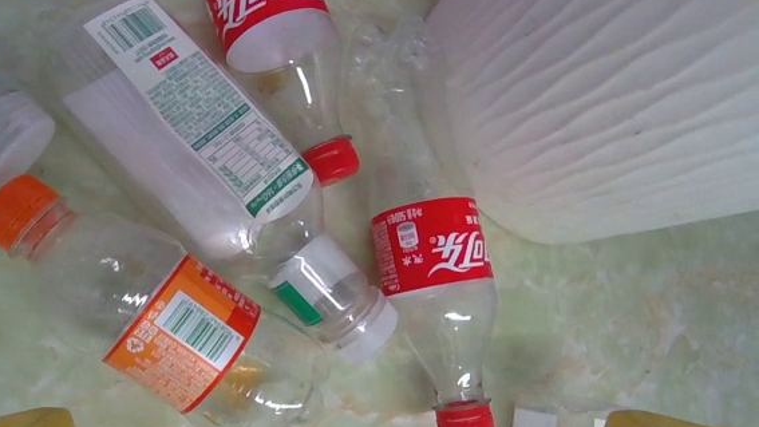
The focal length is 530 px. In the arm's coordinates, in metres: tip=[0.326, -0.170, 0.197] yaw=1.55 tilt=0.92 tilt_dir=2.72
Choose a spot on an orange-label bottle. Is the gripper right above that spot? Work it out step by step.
Orange-label bottle: at (170, 333)
Spot straight below the gripper: (183, 402)
Gap right in the picture ≈ -0.011 m
Gap up in the picture ≈ 0.026 m
Picture right, in the arm's axes = (cos(yaw), sin(yaw)) = (cos(1.55), sin(1.55)) = (0.021, 1.000)
Picture up, in the arm's axes = (-sin(yaw), cos(yaw)) = (-1.000, 0.021)
Move = gap right × picture right + gap up × picture up = -0.011 × (0.021, 1.000) + 0.026 × (-1.000, 0.021) = (-0.026, -0.010) m
New position = tip + move = (0.326, -0.170) + (-0.026, -0.010) = (0.300, -0.180) m
Distance to move = √((-0.026)² + (-0.010)²) = 0.028 m
Lined up (within 0.02 m)? 0.028 ≥ 0.02, so no
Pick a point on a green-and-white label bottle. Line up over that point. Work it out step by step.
Green-and-white label bottle: at (320, 289)
Spot straight below the gripper: (183, 402)
Gap right in the picture ≈ 0.062 m
Gap up in the picture ≈ 0.054 m
Picture right, in the arm's axes = (cos(yaw), sin(yaw)) = (cos(1.55), sin(1.55)) = (0.021, 1.000)
Picture up, in the arm's axes = (-sin(yaw), cos(yaw)) = (-1.000, 0.021)
Move = gap right × picture right + gap up × picture up = 0.062 × (0.021, 1.000) + 0.054 × (-1.000, 0.021) = (-0.053, 0.063) m
New position = tip + move = (0.326, -0.170) + (-0.053, 0.063) = (0.273, -0.107) m
Distance to move = √((-0.053)² + 0.063²) = 0.082 m
Lined up before the move (within 0.02 m)? 0.082 ≥ 0.02, so no
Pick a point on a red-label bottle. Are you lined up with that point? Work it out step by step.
Red-label bottle: at (438, 307)
Spot straight below the gripper: (183, 402)
Gap right in the picture ≈ 0.124 m
Gap up in the picture ≈ 0.050 m
Picture right, in the arm's axes = (cos(yaw), sin(yaw)) = (cos(1.55), sin(1.55)) = (0.021, 1.000)
Picture up, in the arm's axes = (-sin(yaw), cos(yaw)) = (-1.000, 0.021)
Move = gap right × picture right + gap up × picture up = 0.124 × (0.021, 1.000) + 0.050 × (-1.000, 0.021) = (-0.047, 0.125) m
New position = tip + move = (0.326, -0.170) + (-0.047, 0.125) = (0.279, -0.045) m
Distance to move = √((-0.047)² + 0.125²) = 0.134 m
Lined up (within 0.02 m)? 0.134 ≥ 0.02, so no
